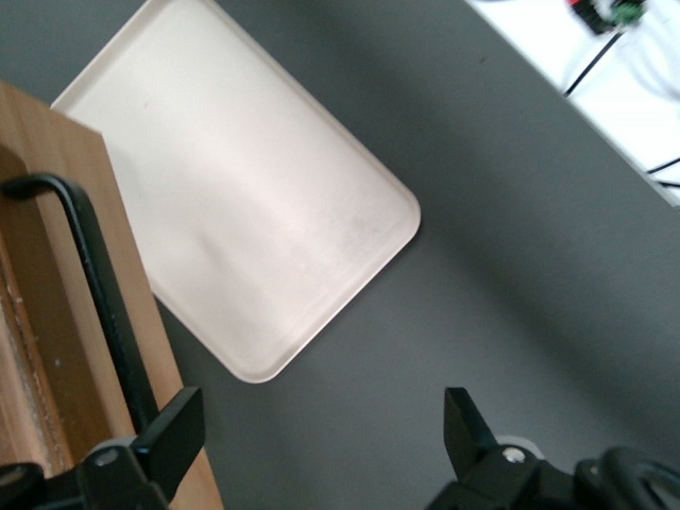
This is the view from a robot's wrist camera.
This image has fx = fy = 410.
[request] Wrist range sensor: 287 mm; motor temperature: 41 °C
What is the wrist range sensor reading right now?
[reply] 287 mm
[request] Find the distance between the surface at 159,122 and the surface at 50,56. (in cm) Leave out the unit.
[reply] 14.7
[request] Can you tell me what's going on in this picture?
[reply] A pale, empty tray with rounded corners lies on a dark grey surface beside a wooden piece with a black handle, with black gripper fingers at the bottom and some wires in the top right corner.
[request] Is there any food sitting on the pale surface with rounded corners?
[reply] No, there isn't any food on it.
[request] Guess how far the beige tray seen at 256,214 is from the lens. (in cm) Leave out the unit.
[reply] 45.1
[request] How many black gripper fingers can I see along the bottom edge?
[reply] There are two black gripper fingers.
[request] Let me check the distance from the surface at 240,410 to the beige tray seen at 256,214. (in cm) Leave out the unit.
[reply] 22.0
